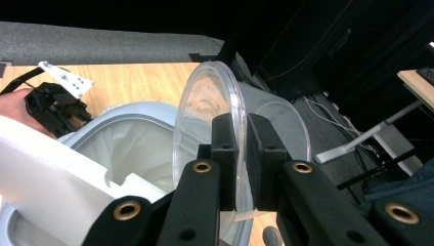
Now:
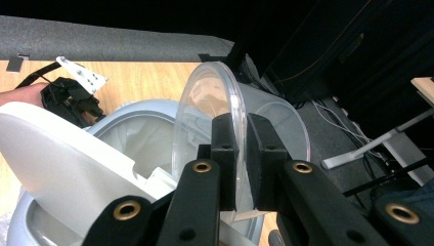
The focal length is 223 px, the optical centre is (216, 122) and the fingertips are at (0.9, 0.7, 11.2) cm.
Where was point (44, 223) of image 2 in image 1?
[28, 234]
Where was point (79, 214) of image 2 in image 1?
[64, 223]
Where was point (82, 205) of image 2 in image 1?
[68, 213]
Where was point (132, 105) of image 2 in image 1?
[117, 108]
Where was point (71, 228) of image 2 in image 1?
[56, 236]
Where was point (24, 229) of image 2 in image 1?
[5, 240]
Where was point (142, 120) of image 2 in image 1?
[129, 123]
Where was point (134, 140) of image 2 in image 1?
[121, 144]
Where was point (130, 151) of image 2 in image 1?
[117, 155]
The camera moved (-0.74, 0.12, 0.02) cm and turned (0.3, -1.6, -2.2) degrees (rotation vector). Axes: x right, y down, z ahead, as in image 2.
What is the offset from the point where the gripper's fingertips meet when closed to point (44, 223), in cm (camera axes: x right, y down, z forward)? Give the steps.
In image 1: (28, 234)
Lens distortion: small
Corrected for the turn = (28, 234) rotated by (-0.3, 1.6, 2.2) degrees = (34, 226)
Shift in x = 34 - 44 = -10 px
Pixels from centre = 34 - 216 = -182 px
Depth = (focal length × move right - pixels from centre × move ahead) / shift = (223 × (-0.74) - (-182) × 0.02) / (-10) = (-165.02 - (-3.64)) / (-10) = -161.38 / (-10) = 16.1 cm
Right of the camera = (x - centre x) × depth / focal length = (44 - 216) × 16.1 / 223 = -12.4 cm
Down from the camera = (y - centre y) × depth / focal length = (223 - 122) × 16.1 / 223 = 7.3 cm
From the fingertips = (right, down, depth) - fingertips = (-12.4, 7.3, 16.1) - (0.9, 0.7, 11.2) = (-13.3, 6.6, 4.9) cm
Between the fingers? no
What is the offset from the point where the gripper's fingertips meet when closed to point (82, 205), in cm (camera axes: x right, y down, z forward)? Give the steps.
In image 1: (68, 213)
Lens distortion: small
Corrected for the turn = (68, 213) rotated by (-0.3, 1.6, 2.2) degrees = (73, 207)
Shift in x = 73 - 82 = -9 px, too small to triangulate
Depth ≈ 11.5 cm
Right of the camera = (x - centre x) × depth / focal length = (82 - 216) × 11.5 / 223 = -6.9 cm
Down from the camera = (y - centre y) × depth / focal length = (205 - 122) × 11.5 / 223 = 4.3 cm
From the fingertips = (right, down, depth) - fingertips = (-6.9, 4.3, 11.5) - (0.9, 0.7, 11.2) = (-7.8, 3.6, 0.3) cm
Between the fingers? no
